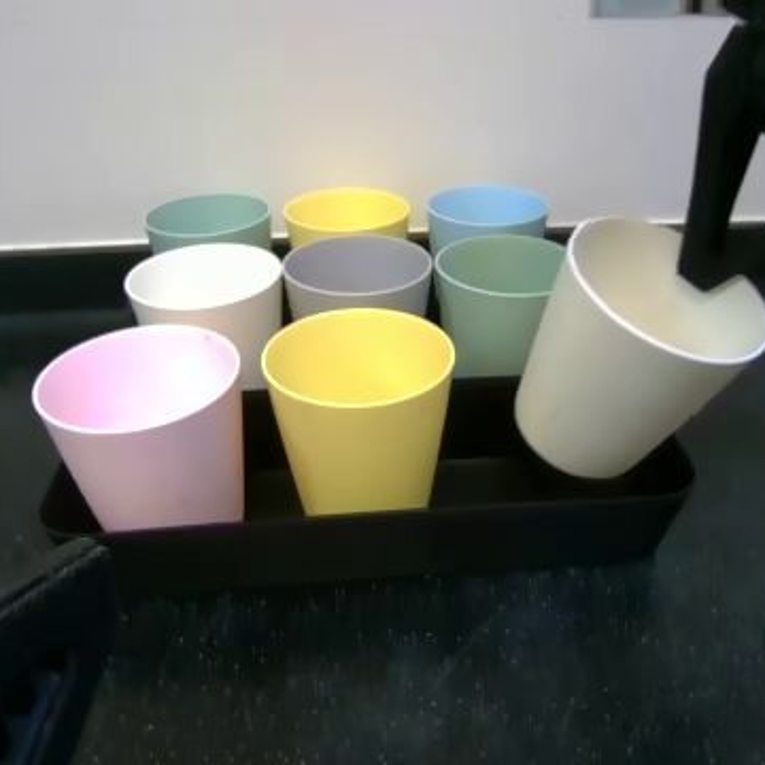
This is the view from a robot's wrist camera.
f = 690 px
If this photo were rotated a quarter turn anticlockwise, which part would the white cup end up in, top or bottom? Top
Is the claim 'the white cup is not on the right side of the photo' correct? No
